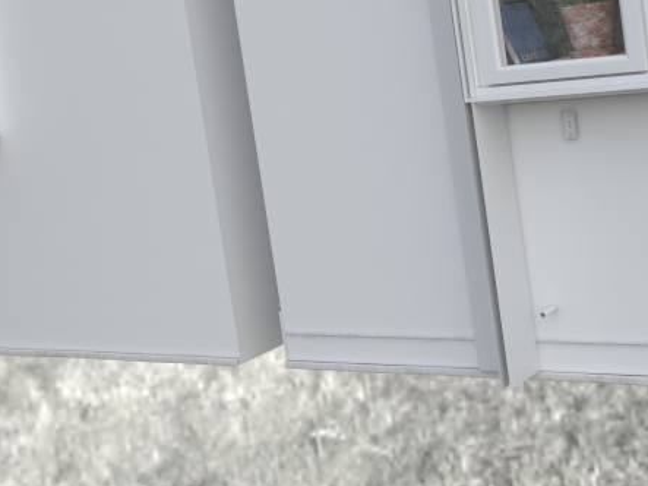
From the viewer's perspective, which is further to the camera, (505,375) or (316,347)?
(316,347)

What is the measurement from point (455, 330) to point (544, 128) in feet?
2.27

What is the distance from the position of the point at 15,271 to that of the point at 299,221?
137cm

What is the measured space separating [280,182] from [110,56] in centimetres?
79

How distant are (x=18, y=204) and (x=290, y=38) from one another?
1436 millimetres

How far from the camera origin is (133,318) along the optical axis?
4.63 metres

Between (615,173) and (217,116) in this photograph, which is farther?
(217,116)

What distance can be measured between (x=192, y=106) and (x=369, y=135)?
2.28 feet

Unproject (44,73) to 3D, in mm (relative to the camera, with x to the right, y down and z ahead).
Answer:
(-964, -591, 4626)

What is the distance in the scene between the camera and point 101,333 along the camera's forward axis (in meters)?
4.75

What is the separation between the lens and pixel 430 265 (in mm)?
3815

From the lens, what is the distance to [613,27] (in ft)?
10.4

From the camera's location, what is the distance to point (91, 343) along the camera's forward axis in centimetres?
479

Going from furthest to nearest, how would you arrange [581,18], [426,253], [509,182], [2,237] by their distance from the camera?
[2,237]
[426,253]
[509,182]
[581,18]

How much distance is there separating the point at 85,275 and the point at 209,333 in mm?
581

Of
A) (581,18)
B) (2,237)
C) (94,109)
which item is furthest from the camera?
(2,237)

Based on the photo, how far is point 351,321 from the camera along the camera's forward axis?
13.3 ft

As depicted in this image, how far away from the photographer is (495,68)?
11.0 feet

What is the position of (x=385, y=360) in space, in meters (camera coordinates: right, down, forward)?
(0.19, 0.36, 4.00)

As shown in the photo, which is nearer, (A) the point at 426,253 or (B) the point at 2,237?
(A) the point at 426,253

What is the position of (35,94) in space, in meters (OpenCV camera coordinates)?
(-1.00, -0.52, 4.68)

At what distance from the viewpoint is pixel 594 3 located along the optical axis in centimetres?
317

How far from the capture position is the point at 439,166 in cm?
371
